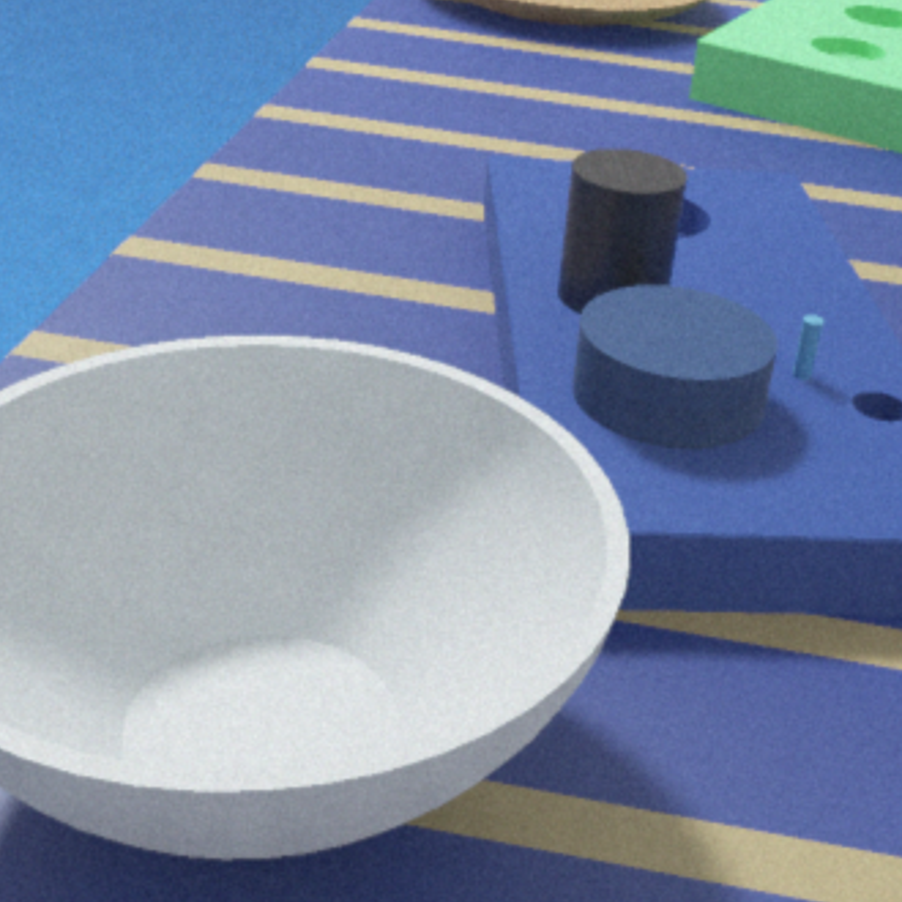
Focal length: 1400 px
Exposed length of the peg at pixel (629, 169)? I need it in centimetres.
3.1
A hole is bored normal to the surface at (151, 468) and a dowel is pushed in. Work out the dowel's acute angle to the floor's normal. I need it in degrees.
57
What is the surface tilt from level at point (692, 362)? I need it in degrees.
0
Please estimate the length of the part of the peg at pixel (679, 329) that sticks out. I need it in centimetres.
1.6
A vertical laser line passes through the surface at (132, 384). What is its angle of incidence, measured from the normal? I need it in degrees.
78
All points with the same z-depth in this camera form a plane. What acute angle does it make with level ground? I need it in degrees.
57
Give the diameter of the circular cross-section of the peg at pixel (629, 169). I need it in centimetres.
2.6
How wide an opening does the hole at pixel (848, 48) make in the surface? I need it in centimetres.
2.8
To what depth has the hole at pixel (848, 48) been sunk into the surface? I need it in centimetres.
0.6
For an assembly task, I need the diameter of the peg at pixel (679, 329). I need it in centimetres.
4.0
